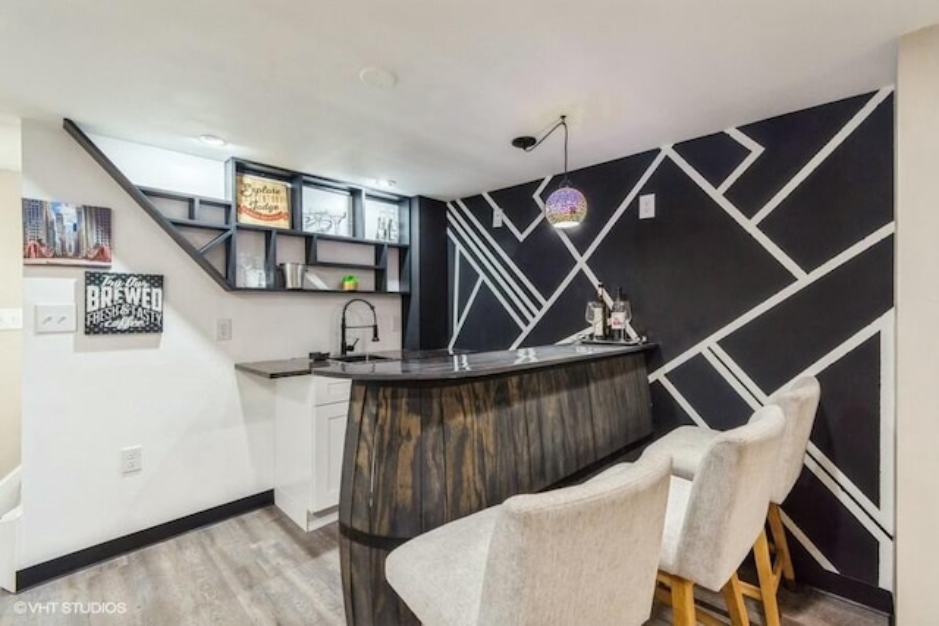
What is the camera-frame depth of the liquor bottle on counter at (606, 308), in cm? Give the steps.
Edge pixels: (599, 281), (608, 334)
Actual span parallel to the image plane ≈ 34.3 cm
Span in the image = √((608 − 599)² + (334 − 281)²) = 54 px
Focal length ≈ 430 px
Depth = focal length × actual span ÷ span in the image = 430 × 34.3 ÷ 54 = 273.1 cm
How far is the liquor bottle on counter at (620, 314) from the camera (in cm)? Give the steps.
Edge pixels: (622, 289), (616, 339)
Actual span parallel to the image plane ≈ 31.2 cm
Span in the image = √((622 − 616)² + (339 − 289)²) = 50 px
Depth = focal length × actual span ÷ span in the image = 430 × 31.2 ÷ 50 = 268.3 cm
